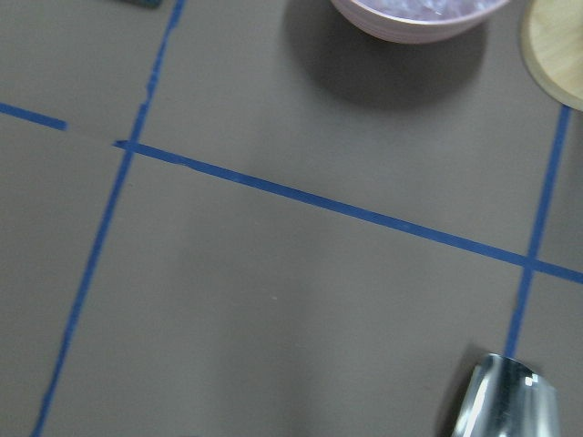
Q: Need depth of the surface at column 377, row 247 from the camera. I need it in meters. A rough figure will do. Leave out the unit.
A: 0.40
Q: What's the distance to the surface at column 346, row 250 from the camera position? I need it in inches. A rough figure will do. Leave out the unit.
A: 16
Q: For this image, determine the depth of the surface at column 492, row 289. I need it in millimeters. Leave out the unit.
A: 392
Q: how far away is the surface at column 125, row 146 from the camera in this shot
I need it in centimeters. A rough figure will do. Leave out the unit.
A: 42
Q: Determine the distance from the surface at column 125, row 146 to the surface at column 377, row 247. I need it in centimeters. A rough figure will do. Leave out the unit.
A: 27
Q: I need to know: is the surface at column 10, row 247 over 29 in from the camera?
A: no
